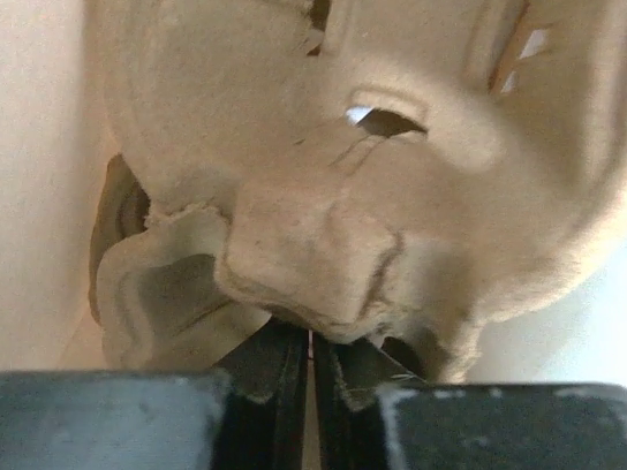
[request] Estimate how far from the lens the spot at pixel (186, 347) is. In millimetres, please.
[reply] 116 mm
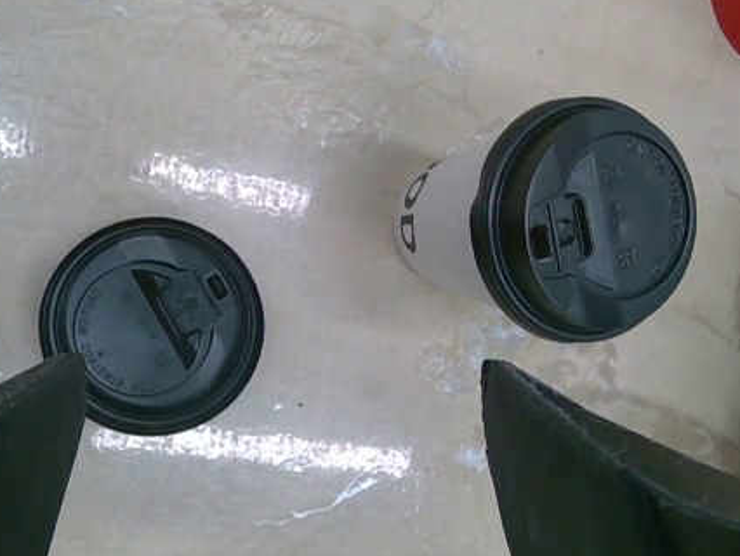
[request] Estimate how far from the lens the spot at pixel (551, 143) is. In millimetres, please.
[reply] 232 mm
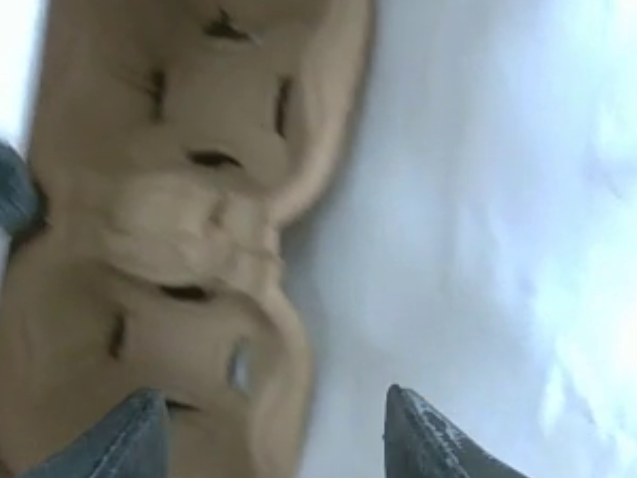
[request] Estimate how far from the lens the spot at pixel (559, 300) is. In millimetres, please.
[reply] 173 mm
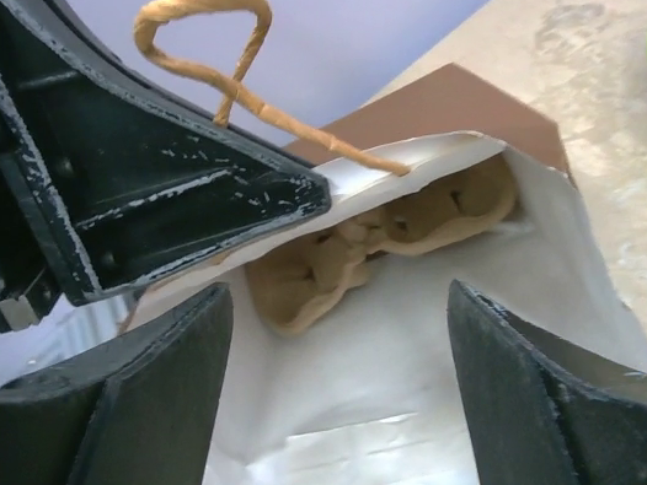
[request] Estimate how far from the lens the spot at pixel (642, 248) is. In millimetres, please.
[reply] 344 mm
